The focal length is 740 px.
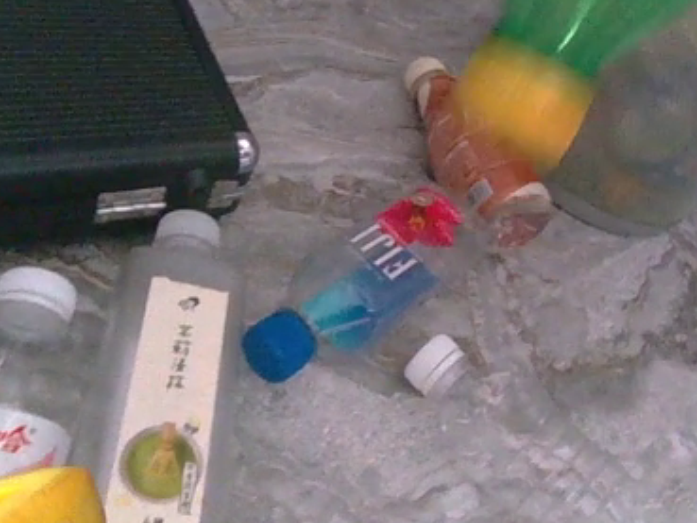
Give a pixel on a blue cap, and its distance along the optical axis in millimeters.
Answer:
(280,346), 352 millimeters

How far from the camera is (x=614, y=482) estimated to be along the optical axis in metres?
0.426

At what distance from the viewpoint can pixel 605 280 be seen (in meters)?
0.526

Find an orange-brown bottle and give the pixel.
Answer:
(476,161)

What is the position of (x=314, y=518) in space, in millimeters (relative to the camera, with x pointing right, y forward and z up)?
(-15, 356, -120)

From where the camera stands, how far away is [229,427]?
31.2cm

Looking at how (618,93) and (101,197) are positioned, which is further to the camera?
(618,93)

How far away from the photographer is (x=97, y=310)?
0.379 metres

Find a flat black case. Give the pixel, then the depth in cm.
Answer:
[6, 57], 36.3 cm

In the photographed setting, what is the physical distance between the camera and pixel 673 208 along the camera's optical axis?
530 mm

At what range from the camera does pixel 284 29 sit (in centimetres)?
55.5

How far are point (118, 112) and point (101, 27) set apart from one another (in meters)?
0.060

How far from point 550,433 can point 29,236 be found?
0.974ft

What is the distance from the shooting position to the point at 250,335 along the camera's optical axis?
0.360 meters

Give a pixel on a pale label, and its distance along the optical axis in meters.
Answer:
(176, 435), 0.296 meters

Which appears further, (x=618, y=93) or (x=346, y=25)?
(x=346, y=25)

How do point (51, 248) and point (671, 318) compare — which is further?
point (671, 318)

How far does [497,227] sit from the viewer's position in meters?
0.459

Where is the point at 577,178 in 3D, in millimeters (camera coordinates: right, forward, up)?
(162, 510, 59)

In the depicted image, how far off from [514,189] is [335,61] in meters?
0.189

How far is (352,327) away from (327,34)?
0.926 ft
